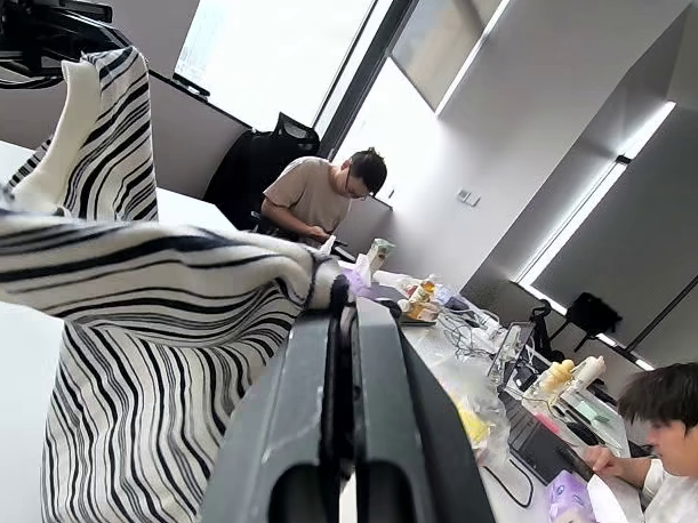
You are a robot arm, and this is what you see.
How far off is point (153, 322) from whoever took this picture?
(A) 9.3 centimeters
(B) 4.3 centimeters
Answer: A
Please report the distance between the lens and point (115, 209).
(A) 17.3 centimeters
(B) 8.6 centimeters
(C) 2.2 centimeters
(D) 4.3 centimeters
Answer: A
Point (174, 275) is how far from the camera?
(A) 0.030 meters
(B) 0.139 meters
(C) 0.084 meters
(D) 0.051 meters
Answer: C
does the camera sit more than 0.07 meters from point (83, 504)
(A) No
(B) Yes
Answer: B
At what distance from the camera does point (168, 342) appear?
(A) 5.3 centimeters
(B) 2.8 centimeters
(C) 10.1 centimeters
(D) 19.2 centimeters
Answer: C
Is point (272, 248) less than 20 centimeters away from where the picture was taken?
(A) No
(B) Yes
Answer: B
